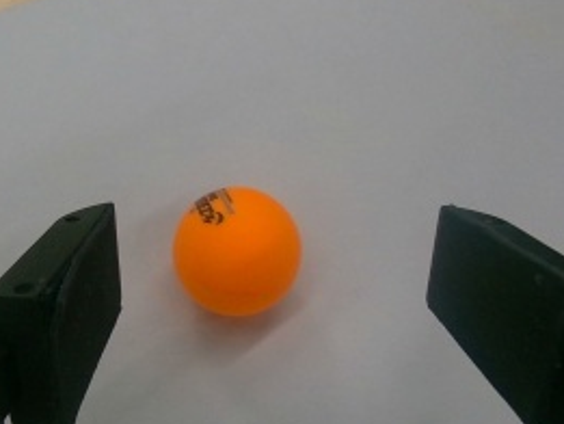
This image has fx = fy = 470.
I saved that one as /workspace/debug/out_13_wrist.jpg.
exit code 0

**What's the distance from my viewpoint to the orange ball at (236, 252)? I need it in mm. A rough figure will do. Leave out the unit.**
131

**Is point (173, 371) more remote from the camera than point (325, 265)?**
no

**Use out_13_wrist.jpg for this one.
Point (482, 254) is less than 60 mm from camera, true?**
no

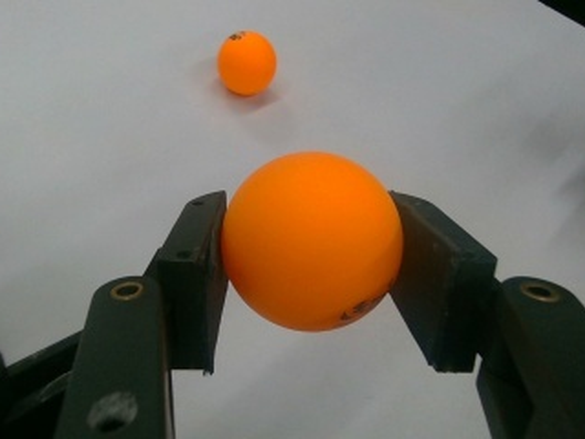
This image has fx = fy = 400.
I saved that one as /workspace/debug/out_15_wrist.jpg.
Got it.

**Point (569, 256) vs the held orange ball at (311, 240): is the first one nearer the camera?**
no

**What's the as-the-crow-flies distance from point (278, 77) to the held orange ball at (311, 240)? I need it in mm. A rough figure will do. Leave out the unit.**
242

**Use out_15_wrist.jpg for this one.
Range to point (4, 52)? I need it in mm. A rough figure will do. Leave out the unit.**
252

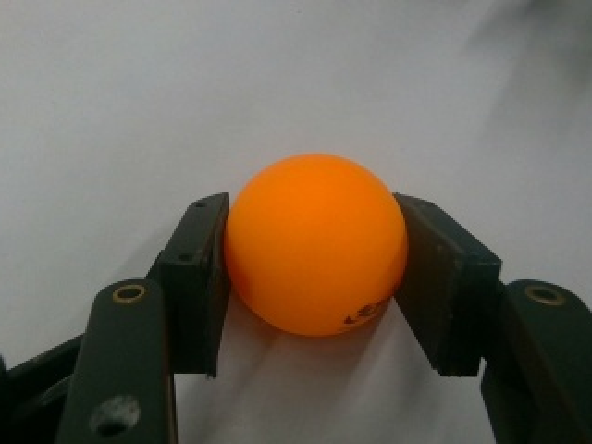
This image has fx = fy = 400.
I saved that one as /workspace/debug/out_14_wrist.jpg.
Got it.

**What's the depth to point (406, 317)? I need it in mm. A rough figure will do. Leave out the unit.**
102

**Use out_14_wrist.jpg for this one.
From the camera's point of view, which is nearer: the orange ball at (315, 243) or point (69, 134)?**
orange ball at (315, 243)

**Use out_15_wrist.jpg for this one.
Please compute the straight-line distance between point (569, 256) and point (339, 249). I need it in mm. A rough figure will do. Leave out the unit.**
250

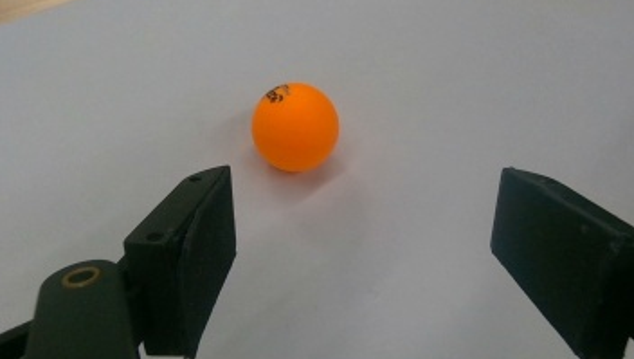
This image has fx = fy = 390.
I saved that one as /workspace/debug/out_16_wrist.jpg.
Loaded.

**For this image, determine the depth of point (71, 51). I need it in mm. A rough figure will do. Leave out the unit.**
223

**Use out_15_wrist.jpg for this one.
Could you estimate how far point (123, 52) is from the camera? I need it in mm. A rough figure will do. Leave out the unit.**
275

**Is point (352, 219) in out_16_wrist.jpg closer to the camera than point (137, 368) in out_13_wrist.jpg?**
no

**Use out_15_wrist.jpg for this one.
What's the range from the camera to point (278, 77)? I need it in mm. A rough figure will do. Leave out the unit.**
295

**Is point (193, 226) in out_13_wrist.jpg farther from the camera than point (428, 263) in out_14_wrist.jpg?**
yes

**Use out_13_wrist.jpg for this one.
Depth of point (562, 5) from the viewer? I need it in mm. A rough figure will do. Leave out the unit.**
301

